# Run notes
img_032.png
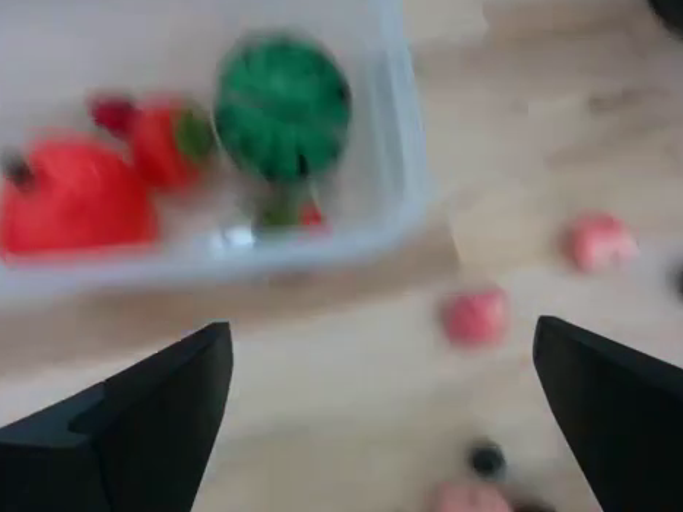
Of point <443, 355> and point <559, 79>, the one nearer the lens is point <443, 355>.
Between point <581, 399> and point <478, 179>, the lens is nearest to point <581, 399>.
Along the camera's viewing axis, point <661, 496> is 2.8 in out.
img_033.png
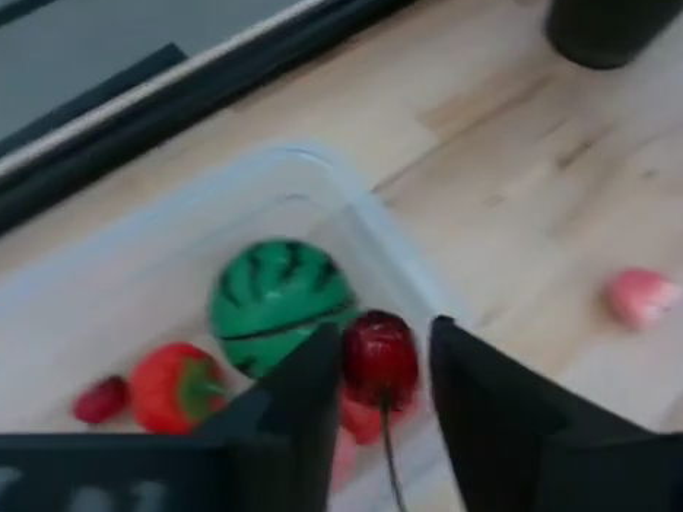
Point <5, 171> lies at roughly 10.7 in from the camera.
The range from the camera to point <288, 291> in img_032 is 9.3 in.
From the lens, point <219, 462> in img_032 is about 8.5 in away.
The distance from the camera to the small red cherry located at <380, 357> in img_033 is 4.0 in.
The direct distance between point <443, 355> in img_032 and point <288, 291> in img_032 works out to 3.3 in.
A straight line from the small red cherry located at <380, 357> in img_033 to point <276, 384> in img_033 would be 1.3 in long.
